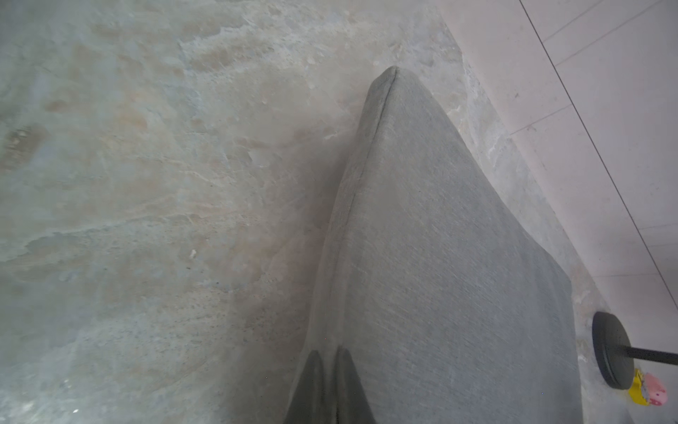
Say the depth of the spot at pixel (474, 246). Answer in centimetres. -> Close to 18.1 centimetres.
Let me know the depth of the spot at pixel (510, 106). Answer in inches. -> 15.4 inches or so.
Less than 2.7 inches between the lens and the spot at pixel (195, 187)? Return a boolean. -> False
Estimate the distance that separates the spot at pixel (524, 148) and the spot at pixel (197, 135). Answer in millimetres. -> Close to 501 millimetres.
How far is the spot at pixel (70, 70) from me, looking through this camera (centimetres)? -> Around 13.7 centimetres.
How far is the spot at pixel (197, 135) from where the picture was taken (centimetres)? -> About 16.0 centimetres.
